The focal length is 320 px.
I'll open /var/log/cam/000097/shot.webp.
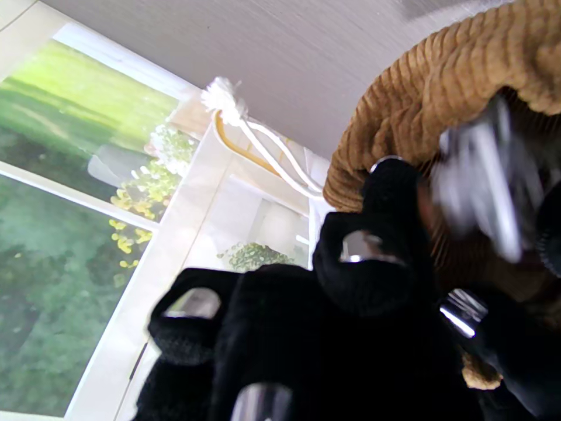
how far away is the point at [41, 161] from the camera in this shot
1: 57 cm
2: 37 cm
2
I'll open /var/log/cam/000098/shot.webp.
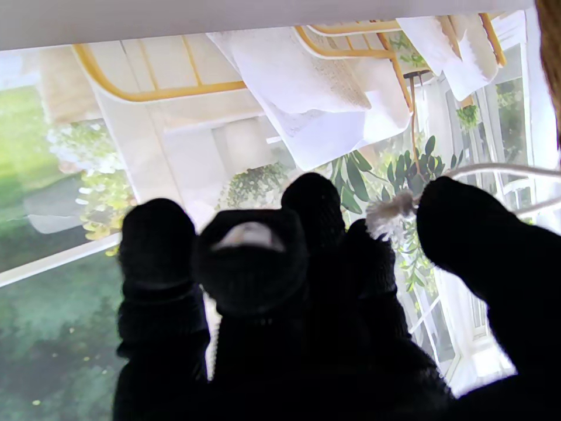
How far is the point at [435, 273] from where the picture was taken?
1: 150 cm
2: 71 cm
2
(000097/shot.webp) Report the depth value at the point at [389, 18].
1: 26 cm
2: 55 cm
1
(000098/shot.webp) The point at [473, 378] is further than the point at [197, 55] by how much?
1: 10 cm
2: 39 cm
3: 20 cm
2
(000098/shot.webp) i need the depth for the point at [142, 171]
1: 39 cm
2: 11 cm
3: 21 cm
1
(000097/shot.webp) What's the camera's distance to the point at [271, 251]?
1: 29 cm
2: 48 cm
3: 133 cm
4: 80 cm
2
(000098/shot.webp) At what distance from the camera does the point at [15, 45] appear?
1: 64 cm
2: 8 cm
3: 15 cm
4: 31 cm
4
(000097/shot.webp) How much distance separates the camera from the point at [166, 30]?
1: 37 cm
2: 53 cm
1
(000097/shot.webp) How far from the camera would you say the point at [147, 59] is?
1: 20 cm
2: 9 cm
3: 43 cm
3
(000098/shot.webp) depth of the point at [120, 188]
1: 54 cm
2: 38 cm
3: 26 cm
2
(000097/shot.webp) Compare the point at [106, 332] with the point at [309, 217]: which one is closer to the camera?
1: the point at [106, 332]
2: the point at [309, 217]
1
